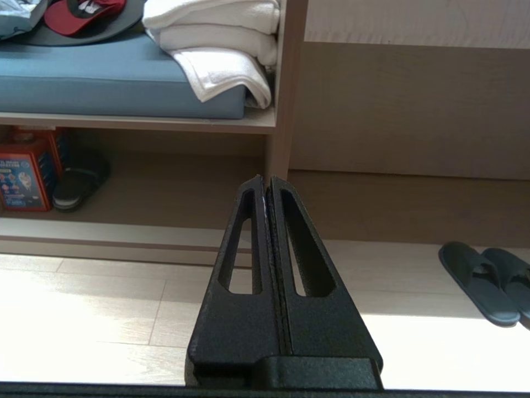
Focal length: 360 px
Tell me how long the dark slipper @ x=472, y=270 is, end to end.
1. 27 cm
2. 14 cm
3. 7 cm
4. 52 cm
1.
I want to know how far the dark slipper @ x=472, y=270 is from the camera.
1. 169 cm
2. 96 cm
2.
